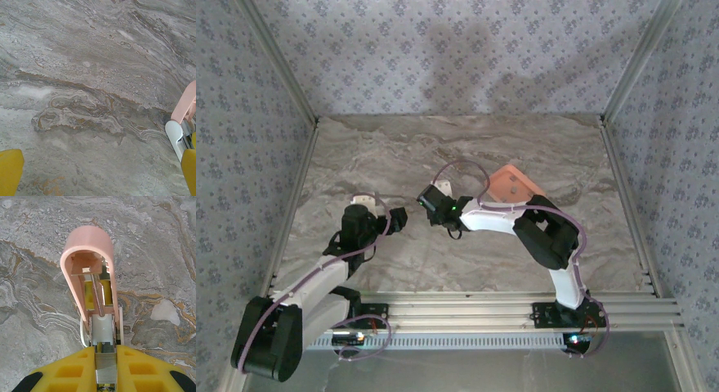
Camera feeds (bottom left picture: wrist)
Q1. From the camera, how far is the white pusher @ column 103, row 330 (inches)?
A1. Approximately 3.9 in

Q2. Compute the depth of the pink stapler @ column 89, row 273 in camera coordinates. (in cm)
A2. Approximately 6.8 cm

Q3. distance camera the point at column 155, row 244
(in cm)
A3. Approximately 12.9 cm

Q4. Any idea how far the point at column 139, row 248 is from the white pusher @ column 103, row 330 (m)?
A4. Approximately 0.075 m

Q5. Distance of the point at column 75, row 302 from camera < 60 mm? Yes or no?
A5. No

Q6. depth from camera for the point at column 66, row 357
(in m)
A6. Approximately 0.078 m

